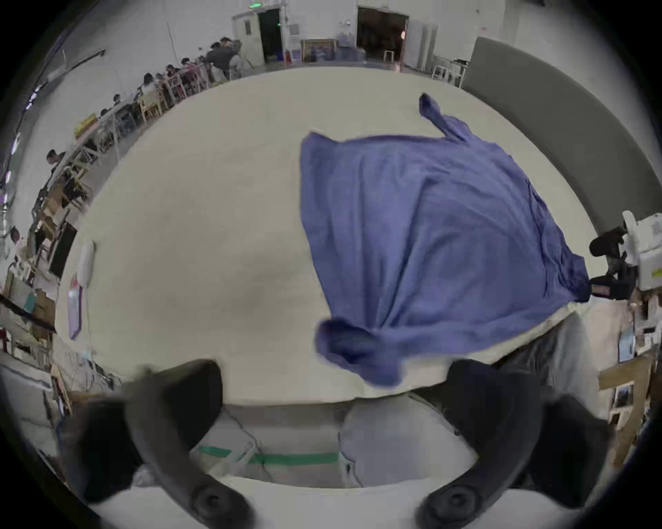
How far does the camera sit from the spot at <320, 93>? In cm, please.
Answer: 47.5 cm
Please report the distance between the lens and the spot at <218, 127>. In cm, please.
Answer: 43.4 cm
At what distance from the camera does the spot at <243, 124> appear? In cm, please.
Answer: 42.8 cm
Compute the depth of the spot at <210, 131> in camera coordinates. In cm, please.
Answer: 43.0 cm
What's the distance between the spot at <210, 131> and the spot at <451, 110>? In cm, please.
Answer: 83.8 cm
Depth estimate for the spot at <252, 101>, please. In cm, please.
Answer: 47.7 cm
